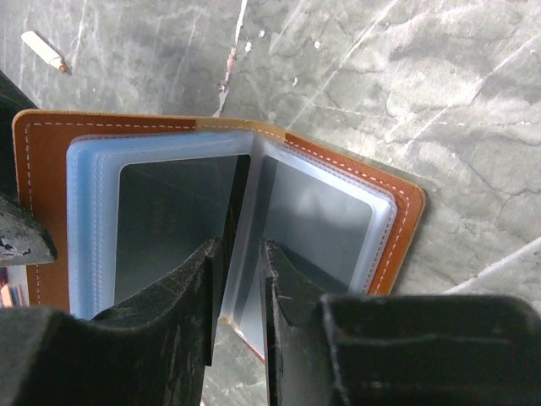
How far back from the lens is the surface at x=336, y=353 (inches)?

~1.3 in

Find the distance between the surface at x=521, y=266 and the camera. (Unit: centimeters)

~9.6 cm

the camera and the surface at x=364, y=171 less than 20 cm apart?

yes

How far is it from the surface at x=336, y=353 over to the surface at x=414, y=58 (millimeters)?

~99 mm

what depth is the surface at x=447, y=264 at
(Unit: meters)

~0.109 m

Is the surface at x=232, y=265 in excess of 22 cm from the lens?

no

